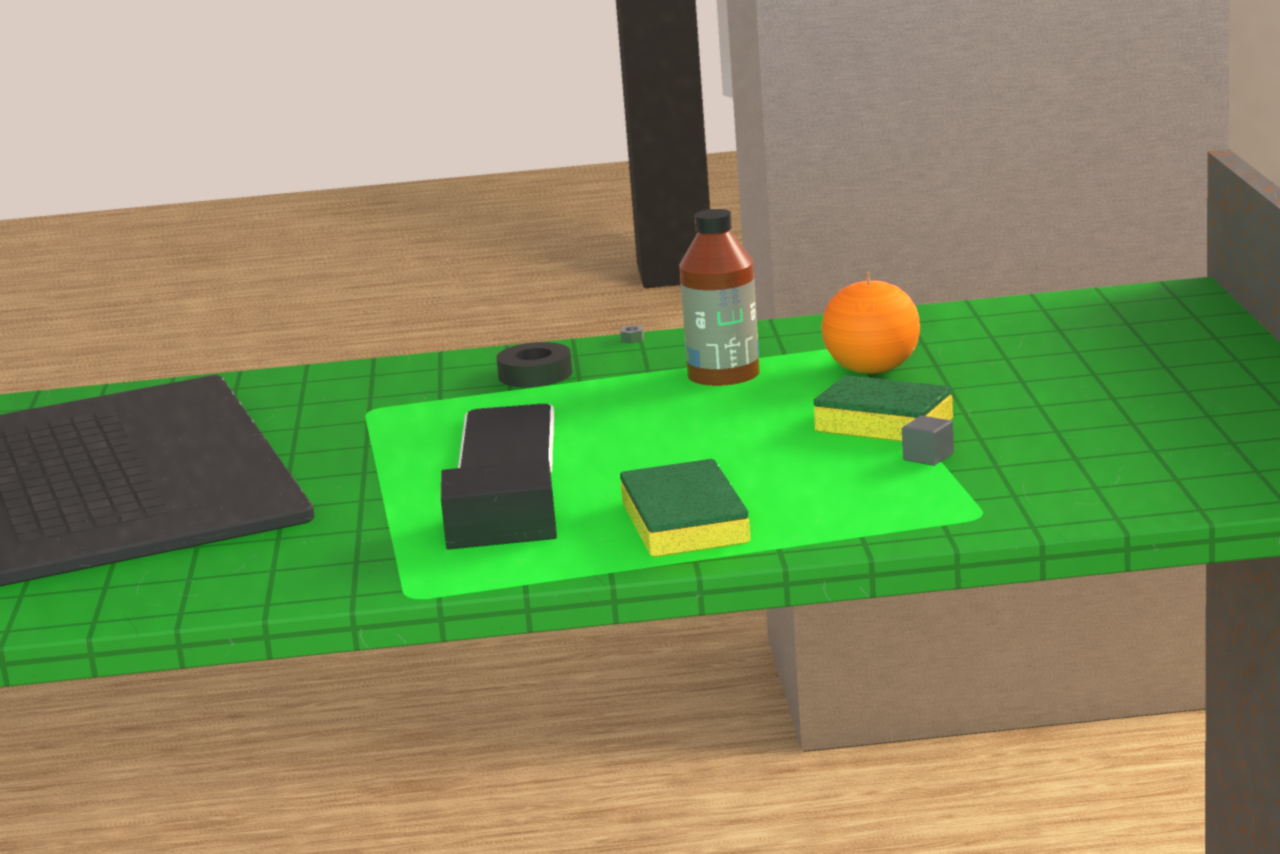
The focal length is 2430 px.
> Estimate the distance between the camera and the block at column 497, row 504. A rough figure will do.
Around 1.7 m
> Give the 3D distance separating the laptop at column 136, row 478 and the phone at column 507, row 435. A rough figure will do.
Around 0.3 m
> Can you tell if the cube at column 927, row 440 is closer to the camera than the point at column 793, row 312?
Yes
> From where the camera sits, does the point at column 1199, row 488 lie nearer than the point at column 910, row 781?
Yes
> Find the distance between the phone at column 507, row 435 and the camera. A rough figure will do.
Around 1.9 m
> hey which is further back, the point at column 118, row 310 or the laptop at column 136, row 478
The point at column 118, row 310
